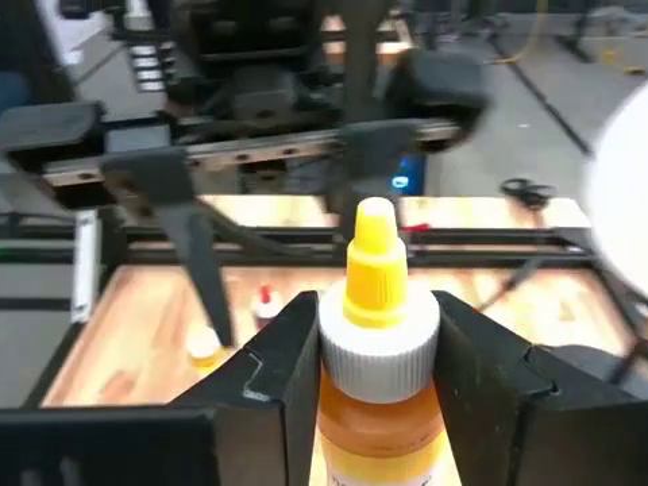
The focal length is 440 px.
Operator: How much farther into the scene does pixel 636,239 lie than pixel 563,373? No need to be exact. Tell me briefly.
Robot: In this image, pixel 636,239 is behind pixel 563,373 by roughly 8 in.
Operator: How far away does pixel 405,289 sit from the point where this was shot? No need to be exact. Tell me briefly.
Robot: Pixel 405,289 lies at roughly 3 in from the camera.
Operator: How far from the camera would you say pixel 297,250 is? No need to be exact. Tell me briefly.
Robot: The camera is separated from pixel 297,250 by 27 in.
